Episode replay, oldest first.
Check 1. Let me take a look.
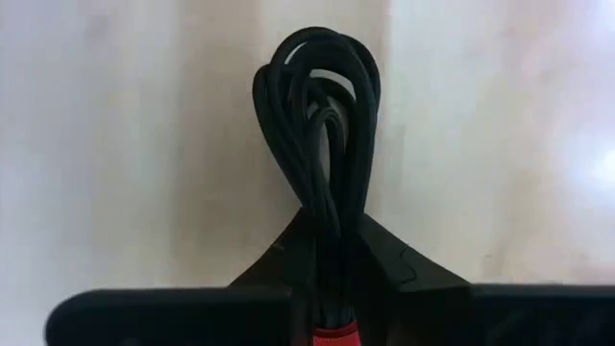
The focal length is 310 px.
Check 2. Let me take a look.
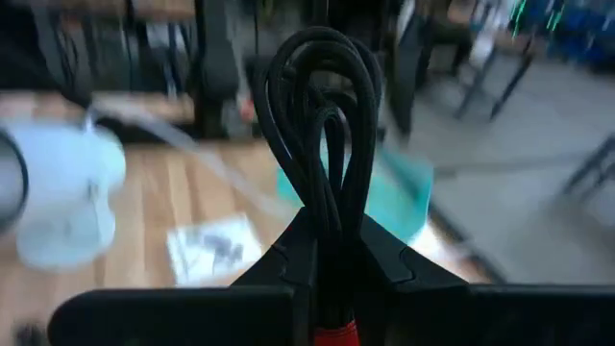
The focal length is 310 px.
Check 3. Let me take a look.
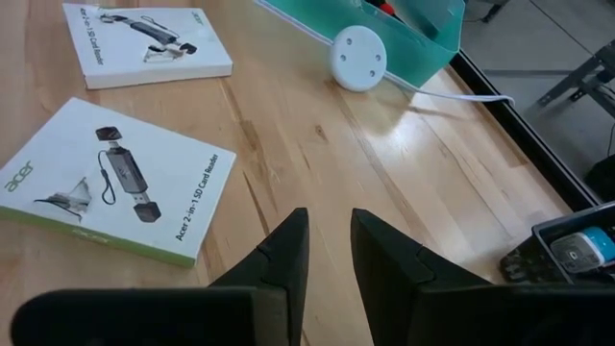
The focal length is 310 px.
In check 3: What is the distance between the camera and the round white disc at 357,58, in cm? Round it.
33
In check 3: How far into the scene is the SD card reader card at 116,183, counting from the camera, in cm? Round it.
19
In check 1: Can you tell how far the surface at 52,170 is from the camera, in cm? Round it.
10
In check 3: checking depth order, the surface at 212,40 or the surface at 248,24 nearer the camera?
surface at 212,40
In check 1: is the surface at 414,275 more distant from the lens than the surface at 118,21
No.
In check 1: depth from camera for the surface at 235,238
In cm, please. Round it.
11
